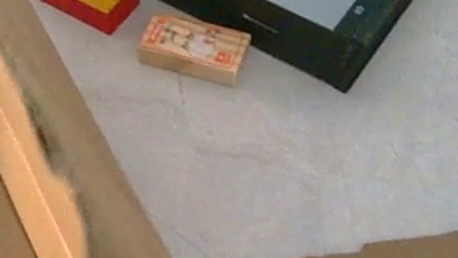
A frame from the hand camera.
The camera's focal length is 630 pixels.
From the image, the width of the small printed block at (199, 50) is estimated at 31 mm.
